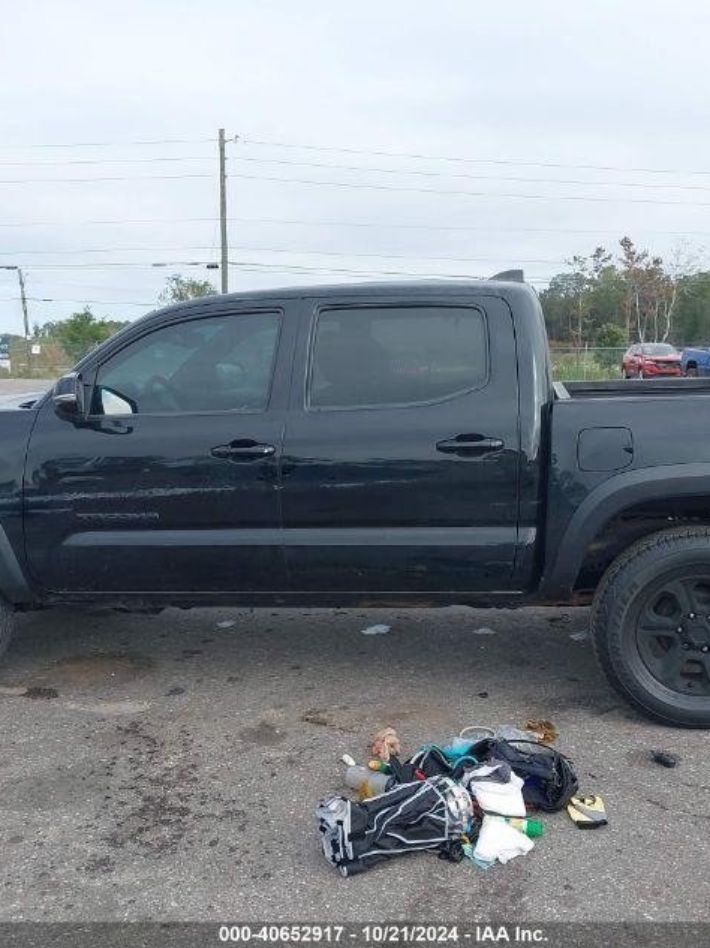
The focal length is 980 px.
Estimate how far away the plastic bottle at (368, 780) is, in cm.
351.6
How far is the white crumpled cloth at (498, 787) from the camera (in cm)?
334.4
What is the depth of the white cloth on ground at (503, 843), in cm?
314.6
